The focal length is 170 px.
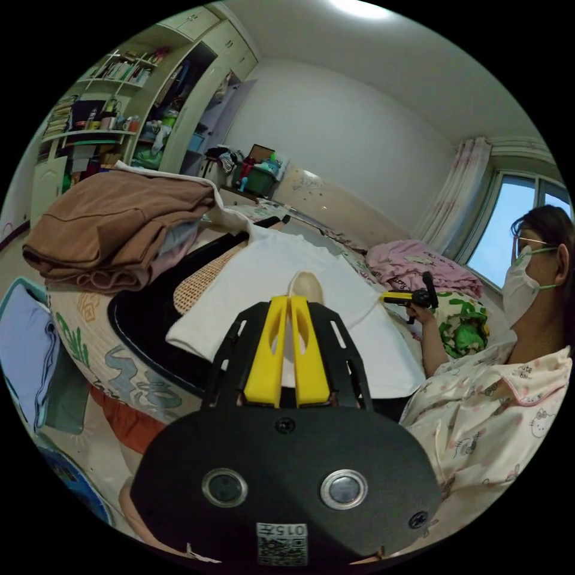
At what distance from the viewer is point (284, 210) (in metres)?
2.439

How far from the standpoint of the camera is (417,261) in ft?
4.315

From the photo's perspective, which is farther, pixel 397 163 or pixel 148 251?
pixel 397 163

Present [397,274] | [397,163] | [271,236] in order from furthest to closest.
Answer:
1. [397,163]
2. [397,274]
3. [271,236]

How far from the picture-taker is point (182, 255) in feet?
1.208

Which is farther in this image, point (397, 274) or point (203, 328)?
point (397, 274)

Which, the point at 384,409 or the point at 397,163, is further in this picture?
the point at 397,163

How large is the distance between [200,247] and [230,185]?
256.2 cm

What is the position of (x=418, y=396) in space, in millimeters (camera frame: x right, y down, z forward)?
(333, 264, 308)

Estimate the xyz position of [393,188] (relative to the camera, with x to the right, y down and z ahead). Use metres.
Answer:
(1.900, -1.923, 2.359)

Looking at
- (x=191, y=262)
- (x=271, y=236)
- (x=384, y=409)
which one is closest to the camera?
(x=384, y=409)

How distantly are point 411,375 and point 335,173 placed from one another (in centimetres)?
310.8

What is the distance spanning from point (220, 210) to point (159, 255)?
1.213 feet

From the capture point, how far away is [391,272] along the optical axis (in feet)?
4.123

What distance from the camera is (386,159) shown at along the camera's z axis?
2123 millimetres

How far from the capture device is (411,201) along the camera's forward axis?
7.857ft

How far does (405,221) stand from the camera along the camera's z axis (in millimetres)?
2598

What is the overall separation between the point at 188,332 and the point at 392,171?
361.9 centimetres

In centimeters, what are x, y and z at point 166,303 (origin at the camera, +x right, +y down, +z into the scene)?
(-22.3, 1.8, 25.8)

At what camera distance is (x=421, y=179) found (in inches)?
83.52

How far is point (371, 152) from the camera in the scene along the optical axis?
2122 mm

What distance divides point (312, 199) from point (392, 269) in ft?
6.639

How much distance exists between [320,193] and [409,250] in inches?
70.06
